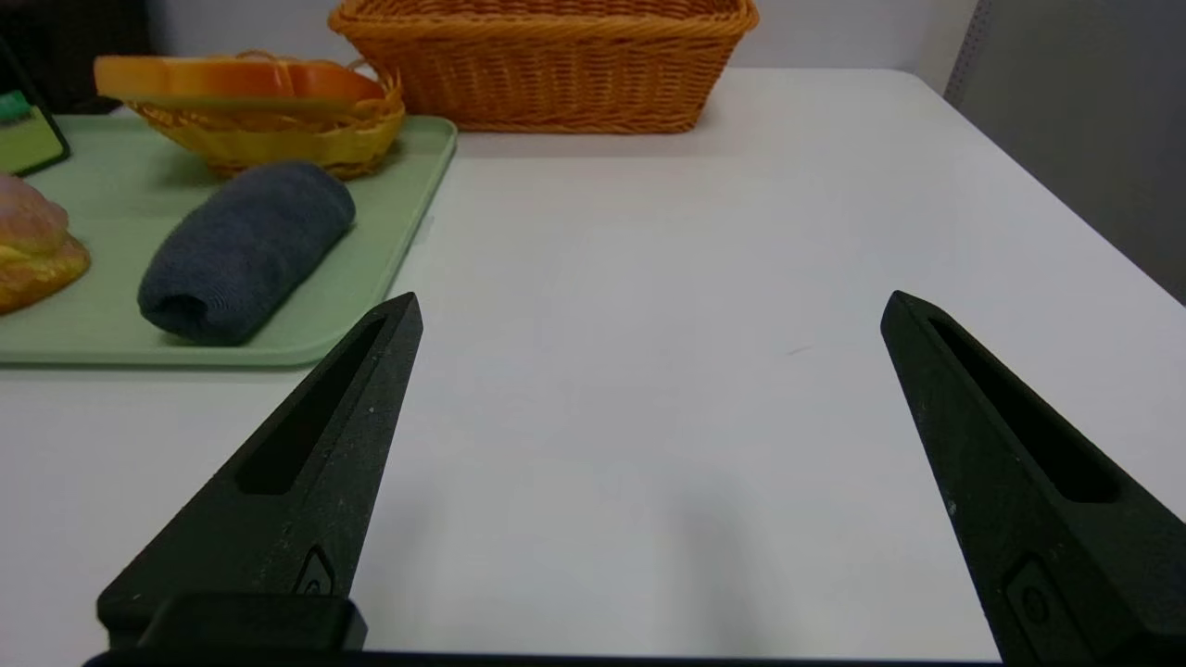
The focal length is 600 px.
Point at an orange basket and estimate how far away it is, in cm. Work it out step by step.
Location: (556, 66)
Opposite edges: (370, 67), (725, 67)
Size in the image = 725 - 370 = 355 px
True size ≈ 24.6 cm
Depth = focal length * true size / size in the image = 600 * 24.6 / 355 = 41.6 cm
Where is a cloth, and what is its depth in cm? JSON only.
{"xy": [246, 249], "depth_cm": 26.3}
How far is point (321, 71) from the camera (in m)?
0.336
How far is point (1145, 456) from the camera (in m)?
0.226
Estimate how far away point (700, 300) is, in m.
0.301
